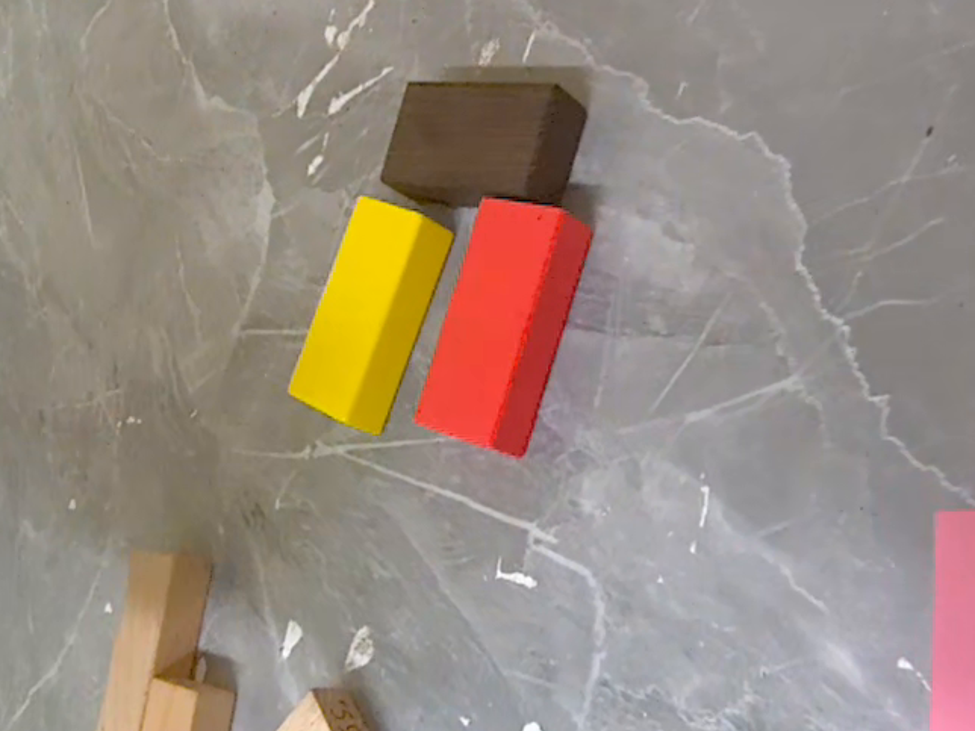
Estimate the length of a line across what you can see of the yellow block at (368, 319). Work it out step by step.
Physical size ≈ 5.9 cm
Edges: (333, 417), (408, 210)
Size in pixels = √((408 − 333)² + (417 − 210)²) = 220 px
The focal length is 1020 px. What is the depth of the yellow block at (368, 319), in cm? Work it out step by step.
Distance from the camera = focal length × physical size / size in pixels = 1020 × 5.9 / 220 = 27.4 cm
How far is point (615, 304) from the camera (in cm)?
26.4
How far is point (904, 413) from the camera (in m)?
0.216
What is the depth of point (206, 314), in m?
0.365
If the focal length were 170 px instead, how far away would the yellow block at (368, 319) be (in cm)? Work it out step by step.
Distance from the camera = focal length × physical size / size in pixels = 170 × 5.9 / 220 = 4.6 cm
